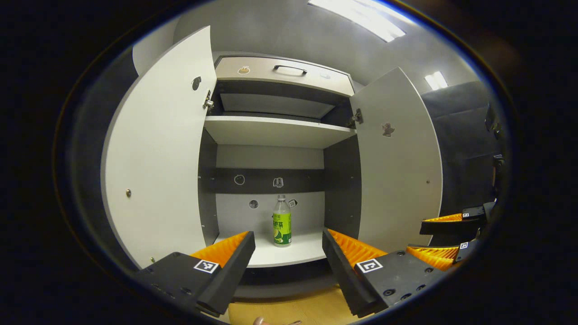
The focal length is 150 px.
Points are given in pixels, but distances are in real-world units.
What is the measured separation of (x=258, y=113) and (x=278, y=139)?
21.6 cm

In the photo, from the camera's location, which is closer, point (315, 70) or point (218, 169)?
point (315, 70)

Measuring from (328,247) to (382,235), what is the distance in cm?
31.0

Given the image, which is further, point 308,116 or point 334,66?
point 334,66

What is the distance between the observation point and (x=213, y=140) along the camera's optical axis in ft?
1.633

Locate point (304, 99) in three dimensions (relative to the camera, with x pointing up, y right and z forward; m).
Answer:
(0.290, 0.062, 0.513)

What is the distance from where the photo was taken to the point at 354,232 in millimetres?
428

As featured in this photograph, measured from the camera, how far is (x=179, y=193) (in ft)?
0.649

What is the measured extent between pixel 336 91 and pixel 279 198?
47.3 cm

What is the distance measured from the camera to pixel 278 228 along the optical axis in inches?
17.24

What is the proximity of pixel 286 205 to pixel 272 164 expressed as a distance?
227mm

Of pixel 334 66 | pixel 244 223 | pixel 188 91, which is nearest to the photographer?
pixel 188 91

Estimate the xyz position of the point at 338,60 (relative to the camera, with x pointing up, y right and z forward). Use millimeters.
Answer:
(1447, 609, 1234)

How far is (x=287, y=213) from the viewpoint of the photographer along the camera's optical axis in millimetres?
449

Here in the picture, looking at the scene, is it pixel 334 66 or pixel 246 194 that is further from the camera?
pixel 334 66

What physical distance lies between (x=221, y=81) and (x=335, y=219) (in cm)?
74.4

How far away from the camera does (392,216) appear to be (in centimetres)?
28.2

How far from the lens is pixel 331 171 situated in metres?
0.618

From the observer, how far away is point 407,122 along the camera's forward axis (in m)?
0.245

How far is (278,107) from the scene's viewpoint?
0.582m

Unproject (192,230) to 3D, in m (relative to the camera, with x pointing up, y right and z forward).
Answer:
(-0.157, -0.203, 0.224)

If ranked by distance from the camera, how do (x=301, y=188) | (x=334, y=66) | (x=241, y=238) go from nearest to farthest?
(x=241, y=238), (x=301, y=188), (x=334, y=66)

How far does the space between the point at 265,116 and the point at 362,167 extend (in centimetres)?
49.7
